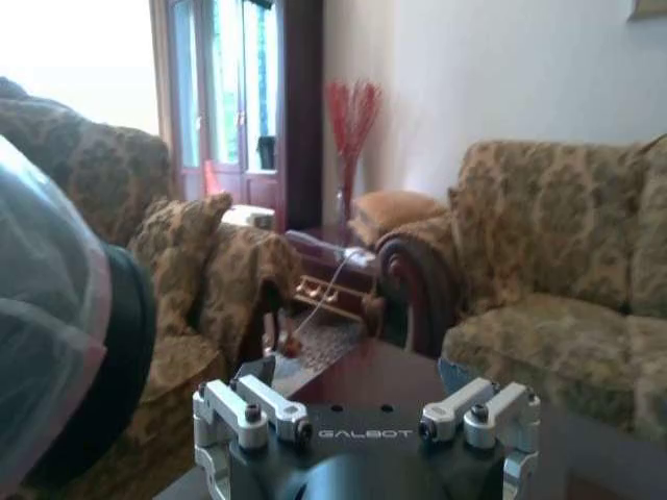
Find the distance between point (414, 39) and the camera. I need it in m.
2.14

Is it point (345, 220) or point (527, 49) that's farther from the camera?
point (345, 220)

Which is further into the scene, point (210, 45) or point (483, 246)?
point (210, 45)

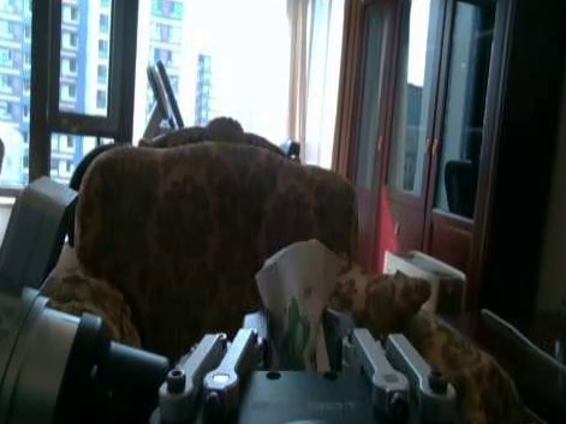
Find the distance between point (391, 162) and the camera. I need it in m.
2.89

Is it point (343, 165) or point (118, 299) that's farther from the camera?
point (343, 165)

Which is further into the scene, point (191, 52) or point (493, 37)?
point (191, 52)

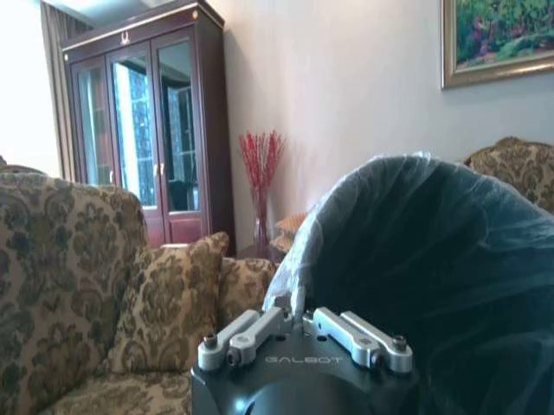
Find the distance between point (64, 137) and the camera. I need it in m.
2.76

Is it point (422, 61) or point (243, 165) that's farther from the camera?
point (243, 165)

